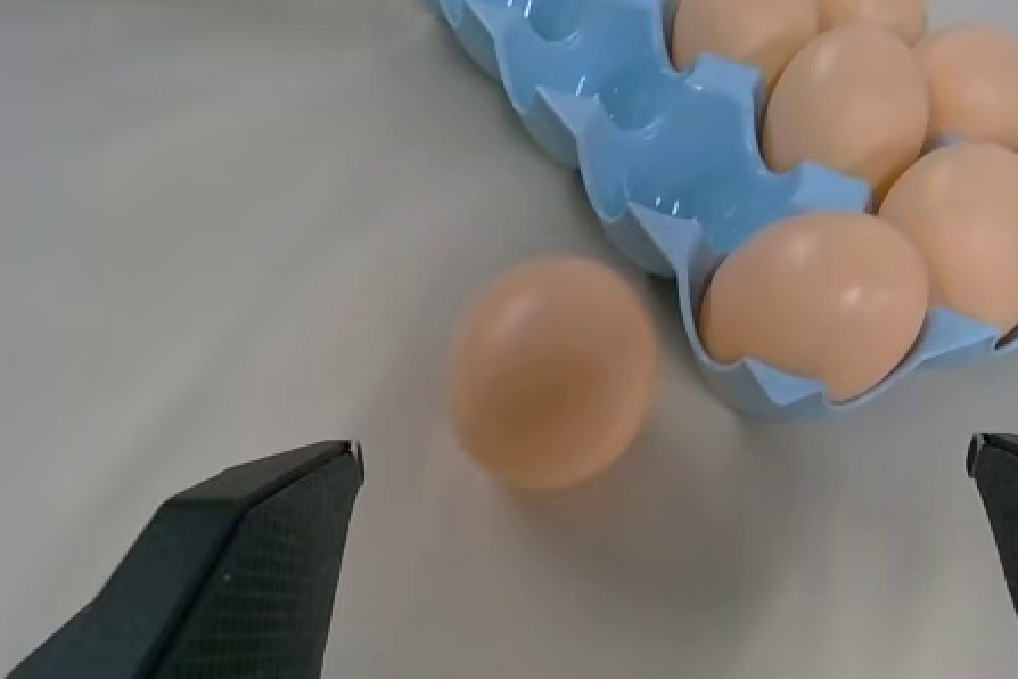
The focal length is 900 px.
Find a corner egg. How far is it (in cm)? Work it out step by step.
Position in the image: (552, 367)
Opposite edges: (553, 256), (553, 488)
Apparent size = 488 - 256 = 232 px
Physical size ~ 4.4 cm
Depth = focal length * physical size / apparent size = 900 * 4.4 / 232 = 17.1 cm
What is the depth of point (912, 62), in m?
0.236
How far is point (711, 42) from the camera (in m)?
0.251
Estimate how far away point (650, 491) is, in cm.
18.2
